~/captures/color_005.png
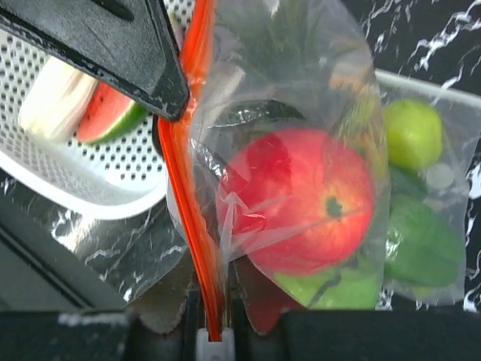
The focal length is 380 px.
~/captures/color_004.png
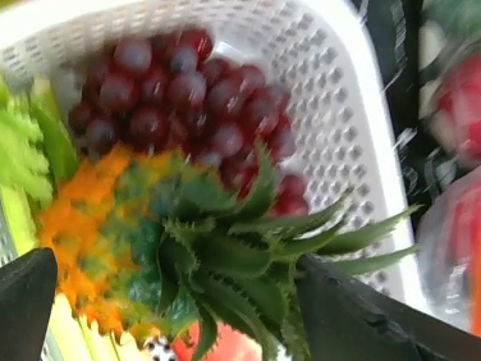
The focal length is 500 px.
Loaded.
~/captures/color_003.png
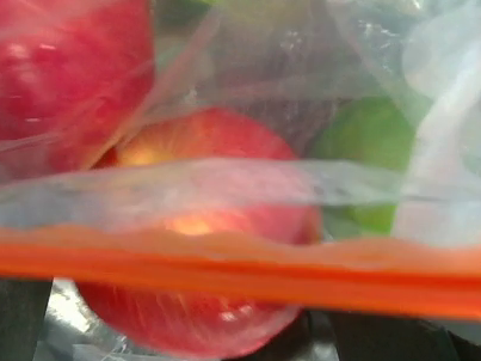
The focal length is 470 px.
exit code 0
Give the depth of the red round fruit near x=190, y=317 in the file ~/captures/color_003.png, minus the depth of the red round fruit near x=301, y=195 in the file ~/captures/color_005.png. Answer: -44 millimetres
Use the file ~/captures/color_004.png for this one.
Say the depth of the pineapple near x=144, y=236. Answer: 221 millimetres
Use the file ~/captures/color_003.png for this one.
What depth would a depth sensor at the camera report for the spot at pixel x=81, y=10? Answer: 95 millimetres
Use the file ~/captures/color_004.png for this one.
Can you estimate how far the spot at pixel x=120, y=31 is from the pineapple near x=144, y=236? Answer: 112 millimetres
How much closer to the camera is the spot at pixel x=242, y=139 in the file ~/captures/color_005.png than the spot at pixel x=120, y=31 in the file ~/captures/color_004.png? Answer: 96 millimetres
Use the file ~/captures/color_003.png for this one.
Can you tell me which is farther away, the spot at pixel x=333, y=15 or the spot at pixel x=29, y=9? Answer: the spot at pixel x=333, y=15
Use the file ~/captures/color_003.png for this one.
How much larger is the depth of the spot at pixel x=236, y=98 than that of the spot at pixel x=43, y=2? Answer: 96 millimetres
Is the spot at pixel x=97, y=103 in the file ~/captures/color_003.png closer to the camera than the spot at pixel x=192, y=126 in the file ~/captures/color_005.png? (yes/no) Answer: yes
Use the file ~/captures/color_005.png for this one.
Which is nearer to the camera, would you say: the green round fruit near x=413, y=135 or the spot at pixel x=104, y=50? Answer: the spot at pixel x=104, y=50
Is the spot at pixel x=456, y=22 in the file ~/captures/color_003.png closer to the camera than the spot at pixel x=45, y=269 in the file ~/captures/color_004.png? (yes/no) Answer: no
